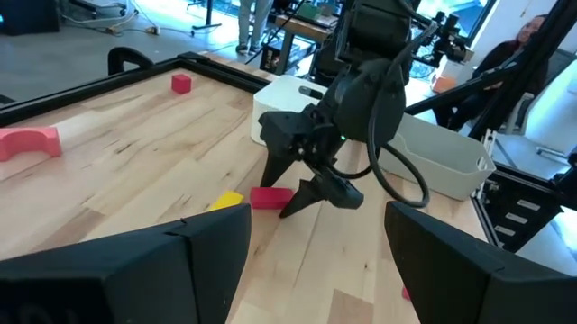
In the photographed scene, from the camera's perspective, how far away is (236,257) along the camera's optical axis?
0.09 meters

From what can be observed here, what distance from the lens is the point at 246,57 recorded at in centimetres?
348.7

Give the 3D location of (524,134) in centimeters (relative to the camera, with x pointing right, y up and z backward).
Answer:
(274.0, 35.6, -339.9)

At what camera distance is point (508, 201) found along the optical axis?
68.0cm

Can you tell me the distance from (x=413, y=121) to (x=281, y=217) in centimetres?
39.2

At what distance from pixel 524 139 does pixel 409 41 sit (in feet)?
14.45

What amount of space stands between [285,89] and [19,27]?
130.01 inches

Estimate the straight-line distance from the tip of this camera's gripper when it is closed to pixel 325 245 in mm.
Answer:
289

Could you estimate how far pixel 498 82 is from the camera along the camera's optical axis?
1.907 feet

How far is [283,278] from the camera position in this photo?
32.9cm

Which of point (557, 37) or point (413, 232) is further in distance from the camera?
point (557, 37)

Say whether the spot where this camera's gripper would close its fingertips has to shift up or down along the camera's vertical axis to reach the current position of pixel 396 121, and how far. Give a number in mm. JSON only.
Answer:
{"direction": "up", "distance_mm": 60}

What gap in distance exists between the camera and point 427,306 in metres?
0.08

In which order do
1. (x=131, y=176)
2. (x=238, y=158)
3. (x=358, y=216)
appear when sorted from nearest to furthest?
(x=131, y=176) → (x=358, y=216) → (x=238, y=158)

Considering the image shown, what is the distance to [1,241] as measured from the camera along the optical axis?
0.28m

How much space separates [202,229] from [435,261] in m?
0.06

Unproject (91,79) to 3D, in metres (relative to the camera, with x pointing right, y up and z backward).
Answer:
(-1.567, 0.668, -2.263)

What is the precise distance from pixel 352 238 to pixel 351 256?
3.2 centimetres

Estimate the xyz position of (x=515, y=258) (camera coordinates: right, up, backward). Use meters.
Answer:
(0.049, -0.021, -0.064)

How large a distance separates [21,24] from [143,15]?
147.6cm

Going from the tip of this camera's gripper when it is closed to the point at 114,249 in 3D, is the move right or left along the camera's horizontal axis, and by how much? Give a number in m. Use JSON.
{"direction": "left", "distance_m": 0.040}

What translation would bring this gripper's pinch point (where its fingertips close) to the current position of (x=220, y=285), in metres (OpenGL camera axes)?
(-0.028, -0.012, 0.035)

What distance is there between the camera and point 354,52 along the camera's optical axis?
1.007 feet

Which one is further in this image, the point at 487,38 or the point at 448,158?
the point at 487,38

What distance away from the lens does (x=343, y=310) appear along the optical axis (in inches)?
12.64

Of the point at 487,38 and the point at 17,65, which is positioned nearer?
the point at 17,65

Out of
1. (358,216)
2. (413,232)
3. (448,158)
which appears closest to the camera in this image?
(413,232)
